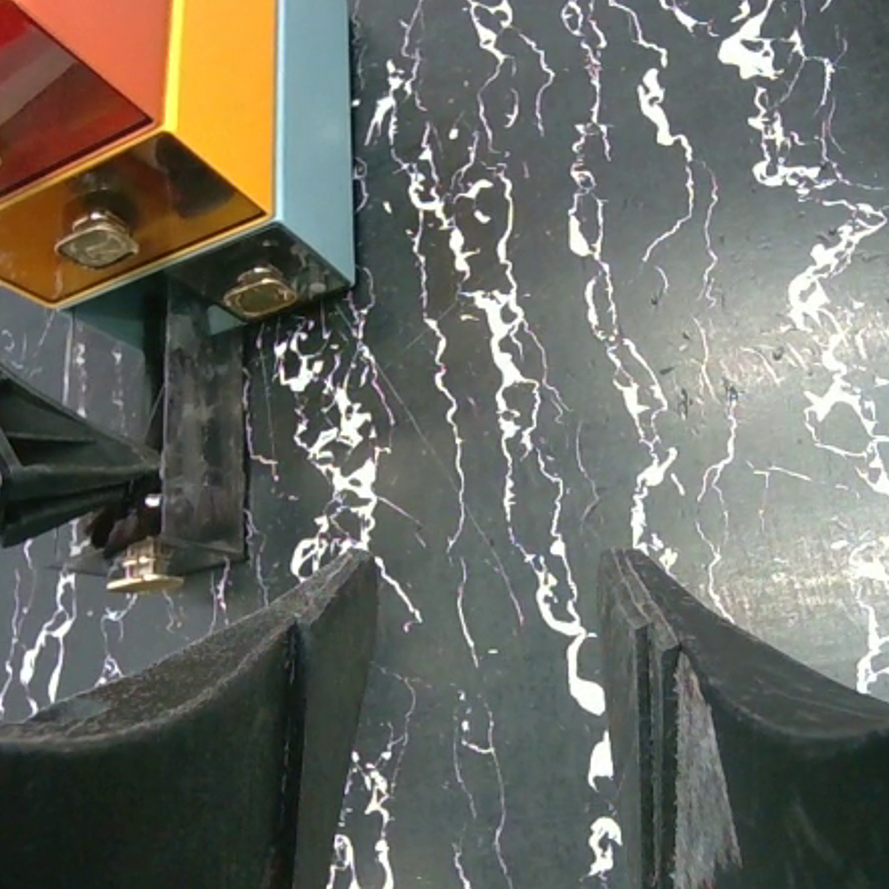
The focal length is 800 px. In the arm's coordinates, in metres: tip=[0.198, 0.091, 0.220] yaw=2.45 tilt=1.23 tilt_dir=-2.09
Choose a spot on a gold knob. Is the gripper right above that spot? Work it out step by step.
Gold knob: pixel (261, 291)
Spot straight below the gripper: (711, 653)
Error right in the image ≈ -0.228 m
Error up in the image ≈ 0.205 m
Image right, in the arm's axes = (cos(yaw), sin(yaw)) = (cos(2.45), sin(2.45)) = (-0.770, 0.638)
Image up, in the arm's axes = (-sin(yaw), cos(yaw)) = (-0.638, -0.770)
Move = error right * image right + error up * image up = -0.228 * (-0.770, 0.638) + 0.205 * (-0.638, -0.770) = (0.045, -0.303) m
New position = tip + move = (0.198, 0.091) + (0.045, -0.303) = (0.243, -0.212) m
Length of the move = sqrt(0.045^2 + (-0.303)^2) = 0.306 m
Lined up (within 0.02 m)? 0.306 >= 0.02, so no
